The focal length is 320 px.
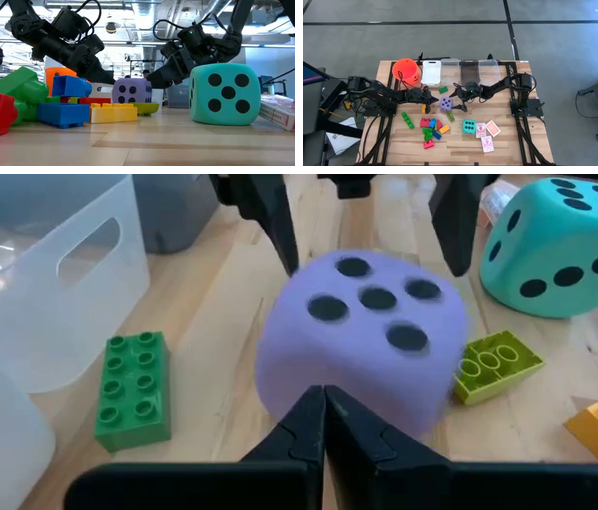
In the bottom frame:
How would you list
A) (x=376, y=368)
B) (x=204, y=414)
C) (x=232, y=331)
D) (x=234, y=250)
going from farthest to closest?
(x=234, y=250), (x=232, y=331), (x=204, y=414), (x=376, y=368)

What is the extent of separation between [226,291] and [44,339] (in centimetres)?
12.4

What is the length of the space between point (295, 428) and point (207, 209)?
29.8cm

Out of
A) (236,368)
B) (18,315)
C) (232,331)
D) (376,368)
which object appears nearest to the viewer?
(376,368)

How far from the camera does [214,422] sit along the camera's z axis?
176mm

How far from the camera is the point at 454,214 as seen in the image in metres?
0.164

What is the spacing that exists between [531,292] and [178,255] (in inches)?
11.47

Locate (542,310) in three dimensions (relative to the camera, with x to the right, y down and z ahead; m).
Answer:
(0.195, -0.025, 0.251)

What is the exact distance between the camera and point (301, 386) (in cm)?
12.3

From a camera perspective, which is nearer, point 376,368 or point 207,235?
point 376,368

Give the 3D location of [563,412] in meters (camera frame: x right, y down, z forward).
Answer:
(0.167, 0.045, 0.197)

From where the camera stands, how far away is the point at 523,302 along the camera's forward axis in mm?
251

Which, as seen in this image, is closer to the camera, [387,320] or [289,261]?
[387,320]

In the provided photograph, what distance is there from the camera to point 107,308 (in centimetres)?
20.0

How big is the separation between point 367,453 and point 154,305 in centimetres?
21.6

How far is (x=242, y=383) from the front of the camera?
0.640ft

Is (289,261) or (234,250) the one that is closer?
(289,261)

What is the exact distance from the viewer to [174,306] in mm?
235

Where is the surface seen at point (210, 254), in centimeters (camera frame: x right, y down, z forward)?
(-7.9, -7.9, 28.4)

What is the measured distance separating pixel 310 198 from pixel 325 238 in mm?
90

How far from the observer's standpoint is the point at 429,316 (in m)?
0.127

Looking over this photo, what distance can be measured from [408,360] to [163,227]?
0.774 feet

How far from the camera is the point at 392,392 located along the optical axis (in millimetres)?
112
